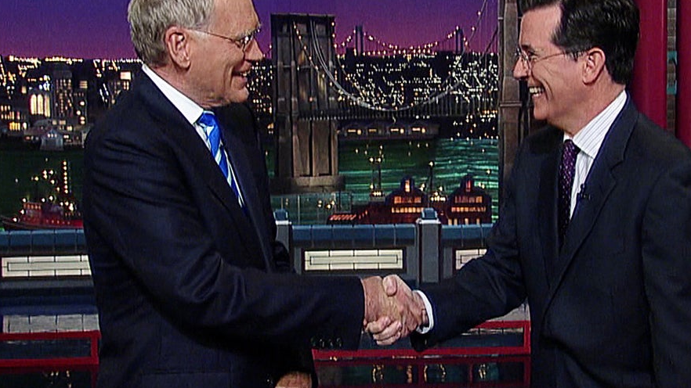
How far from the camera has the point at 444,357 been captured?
19.0ft

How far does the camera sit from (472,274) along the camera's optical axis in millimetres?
2033

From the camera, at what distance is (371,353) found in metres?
5.72

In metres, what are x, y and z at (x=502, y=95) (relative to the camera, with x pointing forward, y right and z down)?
(6.54, 1.04, -0.65)

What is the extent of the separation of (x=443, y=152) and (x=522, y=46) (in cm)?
505

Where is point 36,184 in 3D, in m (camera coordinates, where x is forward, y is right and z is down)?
(6.99, -2.14, -0.07)

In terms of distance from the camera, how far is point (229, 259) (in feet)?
5.55

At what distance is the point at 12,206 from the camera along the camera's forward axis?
7015 millimetres

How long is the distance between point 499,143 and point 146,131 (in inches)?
202

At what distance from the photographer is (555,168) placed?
69.6 inches

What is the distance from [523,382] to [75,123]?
374 cm

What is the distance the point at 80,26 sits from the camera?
712 cm

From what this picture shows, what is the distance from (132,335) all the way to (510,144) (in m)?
5.10

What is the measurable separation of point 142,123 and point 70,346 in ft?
17.4

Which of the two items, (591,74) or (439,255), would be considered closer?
(591,74)

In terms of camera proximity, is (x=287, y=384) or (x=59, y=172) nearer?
(x=287, y=384)

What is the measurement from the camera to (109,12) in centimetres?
713

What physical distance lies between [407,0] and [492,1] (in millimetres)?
603

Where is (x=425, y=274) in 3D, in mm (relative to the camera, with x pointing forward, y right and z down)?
(6856, 556, 556)

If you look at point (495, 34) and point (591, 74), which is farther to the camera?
point (495, 34)

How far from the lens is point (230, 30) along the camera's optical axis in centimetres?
175
